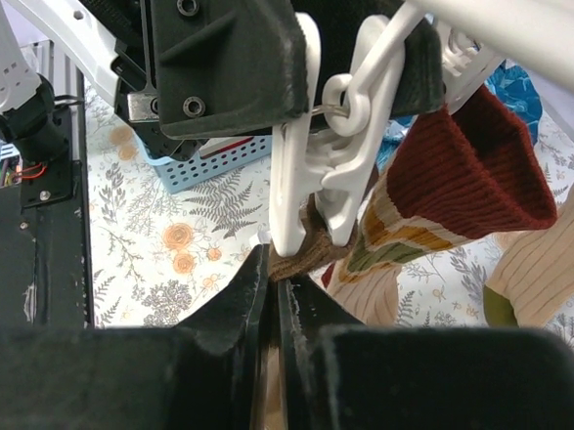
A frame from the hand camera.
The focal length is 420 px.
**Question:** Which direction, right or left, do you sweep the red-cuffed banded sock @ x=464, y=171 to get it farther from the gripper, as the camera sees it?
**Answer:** Right

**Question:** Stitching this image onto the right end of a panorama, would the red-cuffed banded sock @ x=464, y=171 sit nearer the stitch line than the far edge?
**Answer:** No

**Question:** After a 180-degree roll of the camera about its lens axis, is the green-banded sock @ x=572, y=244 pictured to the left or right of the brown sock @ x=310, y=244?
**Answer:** Left

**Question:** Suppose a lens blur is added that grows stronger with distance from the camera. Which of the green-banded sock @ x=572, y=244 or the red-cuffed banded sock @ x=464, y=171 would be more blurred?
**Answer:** The green-banded sock

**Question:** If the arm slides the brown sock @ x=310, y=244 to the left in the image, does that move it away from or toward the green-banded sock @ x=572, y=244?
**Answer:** Away from

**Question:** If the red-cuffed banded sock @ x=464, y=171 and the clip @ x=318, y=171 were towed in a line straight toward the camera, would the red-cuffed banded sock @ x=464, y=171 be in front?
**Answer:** No

